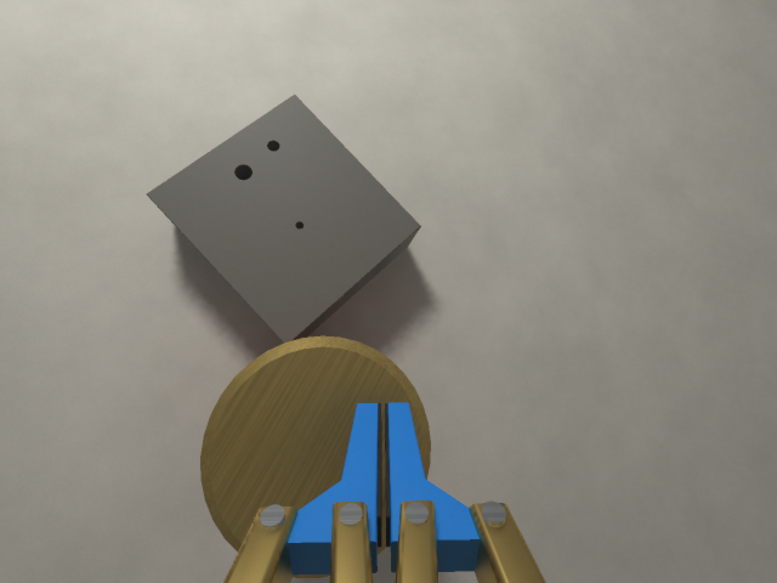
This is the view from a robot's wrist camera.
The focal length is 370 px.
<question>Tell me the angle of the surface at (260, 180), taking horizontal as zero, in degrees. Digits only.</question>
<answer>0</answer>
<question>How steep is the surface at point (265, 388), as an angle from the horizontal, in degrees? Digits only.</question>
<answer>0</answer>
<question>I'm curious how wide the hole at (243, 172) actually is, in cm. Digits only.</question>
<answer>0.9</answer>
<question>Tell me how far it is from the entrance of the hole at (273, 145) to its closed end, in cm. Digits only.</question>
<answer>0.8</answer>
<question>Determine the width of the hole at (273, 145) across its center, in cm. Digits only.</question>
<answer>0.7</answer>
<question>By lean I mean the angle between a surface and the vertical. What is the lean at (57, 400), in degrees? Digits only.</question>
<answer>90</answer>
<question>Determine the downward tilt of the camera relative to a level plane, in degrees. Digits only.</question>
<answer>75</answer>
